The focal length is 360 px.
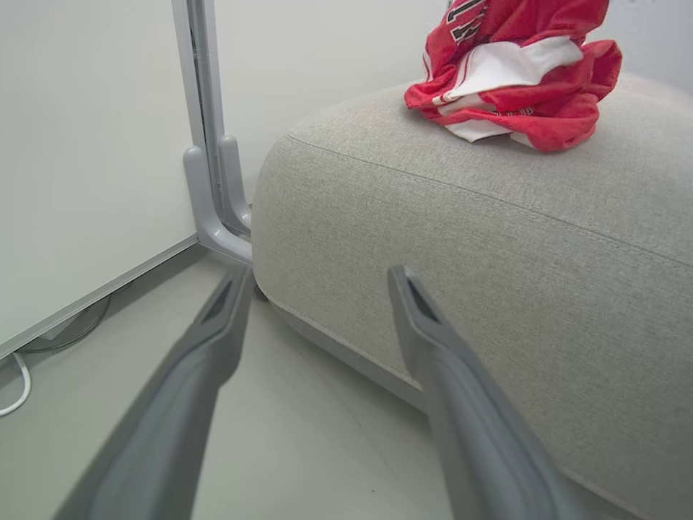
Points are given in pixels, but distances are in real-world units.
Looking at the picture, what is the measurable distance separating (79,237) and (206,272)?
0.816 feet

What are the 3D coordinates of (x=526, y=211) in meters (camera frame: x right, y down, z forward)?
(0.140, -0.038, 0.277)

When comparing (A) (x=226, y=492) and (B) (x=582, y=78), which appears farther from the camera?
(A) (x=226, y=492)

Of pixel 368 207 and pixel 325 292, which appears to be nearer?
pixel 368 207

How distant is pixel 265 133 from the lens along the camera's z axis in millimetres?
723

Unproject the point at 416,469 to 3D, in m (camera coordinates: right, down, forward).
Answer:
(0.088, 0.261, 0.448)

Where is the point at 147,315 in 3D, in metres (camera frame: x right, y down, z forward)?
(-0.344, 0.096, 0.597)

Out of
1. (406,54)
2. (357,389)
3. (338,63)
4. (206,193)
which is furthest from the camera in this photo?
(406,54)

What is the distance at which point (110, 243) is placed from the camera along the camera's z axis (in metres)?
0.519

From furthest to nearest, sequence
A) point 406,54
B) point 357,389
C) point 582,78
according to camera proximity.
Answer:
point 406,54
point 357,389
point 582,78

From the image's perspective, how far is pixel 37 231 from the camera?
0.422 metres

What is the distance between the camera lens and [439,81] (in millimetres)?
368

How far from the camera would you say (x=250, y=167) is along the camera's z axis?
726 millimetres

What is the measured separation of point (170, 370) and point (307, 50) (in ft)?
2.629

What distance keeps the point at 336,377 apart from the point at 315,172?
0.321 m

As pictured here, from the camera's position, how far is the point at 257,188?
43.2cm

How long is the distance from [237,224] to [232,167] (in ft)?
0.375

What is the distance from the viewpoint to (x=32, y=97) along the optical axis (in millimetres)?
365

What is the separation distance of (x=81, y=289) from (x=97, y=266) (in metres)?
0.040

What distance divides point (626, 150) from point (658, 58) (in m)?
0.963

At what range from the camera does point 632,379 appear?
0.259 meters

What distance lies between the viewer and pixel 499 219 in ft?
0.927

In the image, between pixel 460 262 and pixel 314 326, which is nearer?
pixel 460 262
